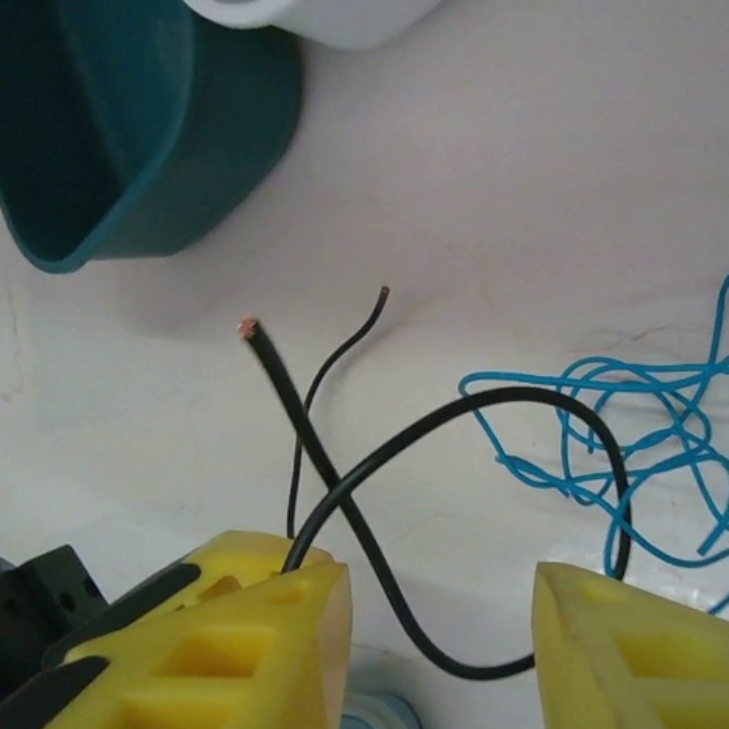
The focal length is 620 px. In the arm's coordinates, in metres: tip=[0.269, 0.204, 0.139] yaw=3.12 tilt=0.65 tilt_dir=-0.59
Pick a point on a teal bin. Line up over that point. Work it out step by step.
Teal bin: at (130, 117)
Going straight down, the gripper lands at: (652, 434)
Gap right in the image ≈ -0.282 m
Gap up in the image ≈ 0.138 m
Image right, in the arm's axes = (cos(yaw), sin(yaw)) = (cos(3.12), sin(3.12)) = (-1.000, 0.022)
Image up, in the arm's axes = (-sin(yaw), cos(yaw)) = (-0.022, -1.000)
Move = gap right · image right + gap up · image up = -0.282 · (-1.000, 0.022) + 0.138 · (-0.022, -1.000) = (0.279, -0.144) m
Target = tip + move = (0.269, 0.204) + (0.279, -0.144) = (0.548, 0.060) m
Distance to move = √(0.279² + (-0.144)²) = 0.314 m
Lined up already (within 0.02 m)? 0.314 ≥ 0.02, so no
